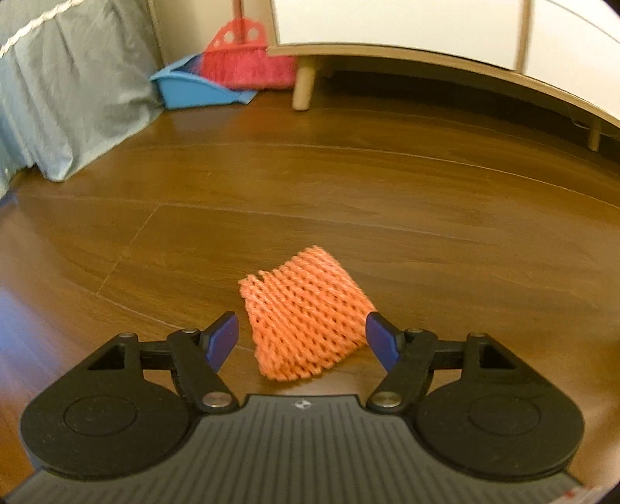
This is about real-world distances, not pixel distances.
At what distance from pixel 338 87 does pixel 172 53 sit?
0.436 m

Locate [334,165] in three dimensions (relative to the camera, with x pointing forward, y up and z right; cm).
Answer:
(33.6, 10.0, 3.7)

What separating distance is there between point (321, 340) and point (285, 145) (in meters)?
0.287

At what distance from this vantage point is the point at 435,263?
227 millimetres

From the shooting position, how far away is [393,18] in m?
0.296

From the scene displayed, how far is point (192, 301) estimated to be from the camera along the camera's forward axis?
219 millimetres

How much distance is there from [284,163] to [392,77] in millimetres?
462

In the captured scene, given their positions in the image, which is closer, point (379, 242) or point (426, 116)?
point (379, 242)

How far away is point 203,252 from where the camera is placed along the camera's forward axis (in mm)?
254

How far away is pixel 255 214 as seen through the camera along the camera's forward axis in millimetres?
285

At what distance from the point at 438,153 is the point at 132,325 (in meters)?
0.408

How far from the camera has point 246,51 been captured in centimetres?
51.8

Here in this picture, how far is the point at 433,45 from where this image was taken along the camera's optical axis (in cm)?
31.0

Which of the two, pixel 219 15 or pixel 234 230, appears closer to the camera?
pixel 234 230

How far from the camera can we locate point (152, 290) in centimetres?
22.8

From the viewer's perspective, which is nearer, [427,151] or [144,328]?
[144,328]

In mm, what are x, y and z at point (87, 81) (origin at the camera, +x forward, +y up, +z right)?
(384, 337, -434)
